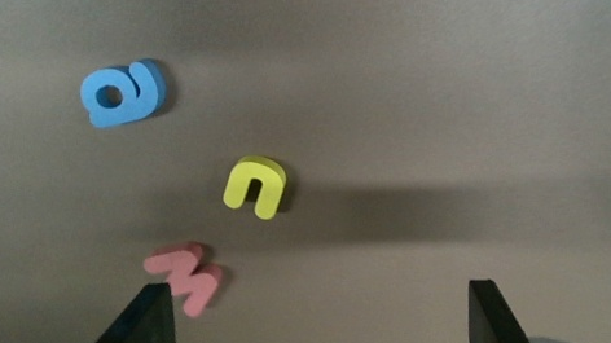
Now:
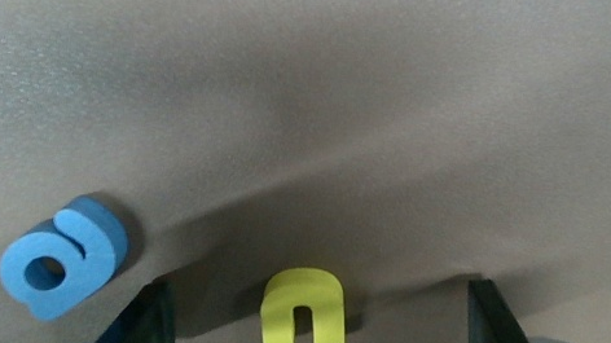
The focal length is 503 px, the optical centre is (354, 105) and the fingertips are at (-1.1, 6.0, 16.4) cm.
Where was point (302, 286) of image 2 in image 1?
[262, 167]
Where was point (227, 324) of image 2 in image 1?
[206, 175]
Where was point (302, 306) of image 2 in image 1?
[257, 179]
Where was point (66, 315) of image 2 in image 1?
[111, 129]
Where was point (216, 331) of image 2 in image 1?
[197, 178]
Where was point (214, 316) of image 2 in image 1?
[200, 166]
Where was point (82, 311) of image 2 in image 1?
[123, 130]
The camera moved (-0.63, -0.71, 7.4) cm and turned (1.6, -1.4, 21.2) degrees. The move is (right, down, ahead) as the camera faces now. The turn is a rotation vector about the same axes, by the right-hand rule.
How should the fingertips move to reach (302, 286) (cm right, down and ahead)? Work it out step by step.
Match in image 1: (262, 167)
Lens distortion: small
Corrected for the turn = (262, 167) rotated by (-1.6, 1.4, -21.2) degrees = (305, 208)
Parallax in y = 208 - 286 = -78 px
Pixels from centre = 208 - 105 = 103 px
Depth = (focal length * move down - pixels from centre * move ahead) / parallax = (503 * (-0.71) - 103 * 7.4) / (-78) = (-357.13 - 762.2) / (-78) = -1119.33 / (-78) = 14.4 cm
Right of the camera = (x - centre x) * depth / focal length = (302 - 354) * 14.4 / 503 = -1.5 cm
Down from the camera = (y - centre y) * depth / focal length = (286 - 105) * 14.4 / 503 = 5.2 cm
Offset = (right, down, depth) - fingertips = (-1.5, 5.2, 14.4) - (-1.1, 6.0, 16.4) = (-0.4, -0.8, -2.0) cm
Would closing now pinch that exact spot? yes
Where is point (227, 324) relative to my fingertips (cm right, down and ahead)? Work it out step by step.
Match in image 1: (206, 175)
Lens distortion: small
Corrected for the turn = (206, 175) rotated by (-1.6, 1.4, -21.2) degrees = (256, 235)
Parallax in y = 235 - 324 = -89 px
Pixels from centre = 235 - 105 = 130 px
Depth = (focal length * move down - pixels from centre * move ahead) / parallax = (503 * (-0.71) - 130 * 7.4) / (-89) = (-357.13 - 962) / (-89) = -1319.13 / (-89) = 14.8 cm
Right of the camera = (x - centre x) * depth / focal length = (227 - 354) * 14.8 / 503 = -3.7 cm
Down from the camera = (y - centre y) * depth / focal length = (324 - 105) * 14.8 / 503 = 6.4 cm
Offset = (right, down, depth) - fingertips = (-3.7, 6.4, 14.8) - (-1.1, 6.0, 16.4) = (-2.6, 0.4, -1.6) cm
Would closing now pinch that exact spot? maybe
